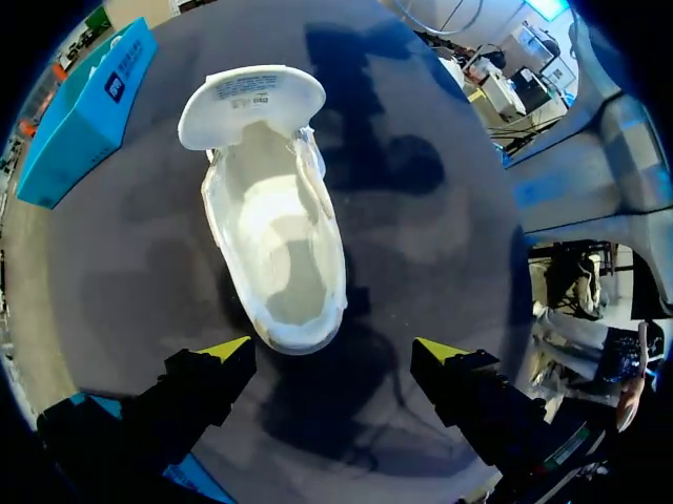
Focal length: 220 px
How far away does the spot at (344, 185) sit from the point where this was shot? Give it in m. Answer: 0.247 m
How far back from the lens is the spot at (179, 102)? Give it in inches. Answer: 8.7 in
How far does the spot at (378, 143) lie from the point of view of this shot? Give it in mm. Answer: 258 mm
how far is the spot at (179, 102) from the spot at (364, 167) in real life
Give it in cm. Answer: 31.5 cm
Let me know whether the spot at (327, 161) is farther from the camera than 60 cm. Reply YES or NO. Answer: NO
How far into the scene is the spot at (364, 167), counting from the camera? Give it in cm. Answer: 25.2 cm
